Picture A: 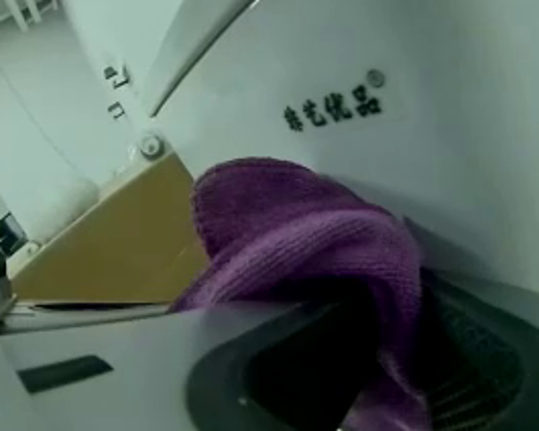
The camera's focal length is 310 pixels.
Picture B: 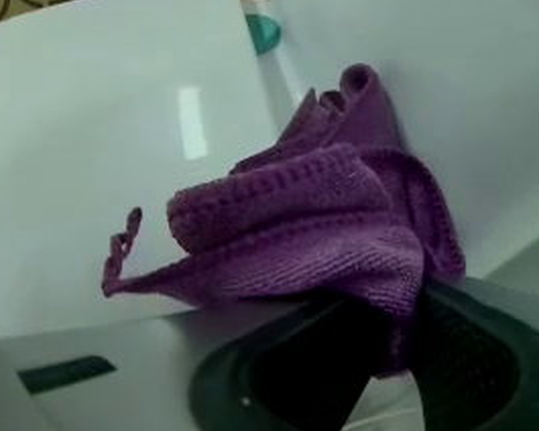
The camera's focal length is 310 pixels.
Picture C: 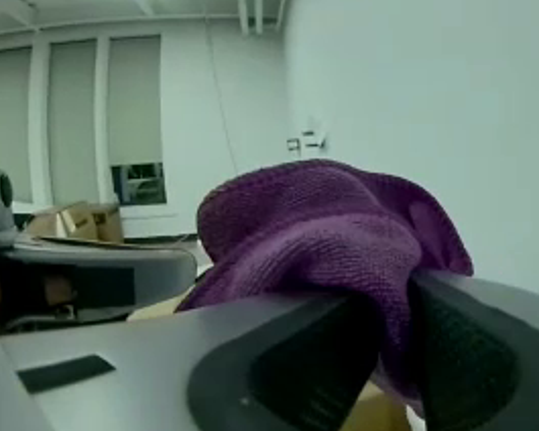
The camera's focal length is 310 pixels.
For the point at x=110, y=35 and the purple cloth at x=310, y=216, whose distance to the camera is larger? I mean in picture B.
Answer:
the point at x=110, y=35
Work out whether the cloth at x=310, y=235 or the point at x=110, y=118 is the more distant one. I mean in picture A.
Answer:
the point at x=110, y=118
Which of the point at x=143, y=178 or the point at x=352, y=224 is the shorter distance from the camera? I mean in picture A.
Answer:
the point at x=352, y=224
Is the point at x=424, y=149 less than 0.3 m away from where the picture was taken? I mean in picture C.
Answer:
no
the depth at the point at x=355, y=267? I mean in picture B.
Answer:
0.096 m
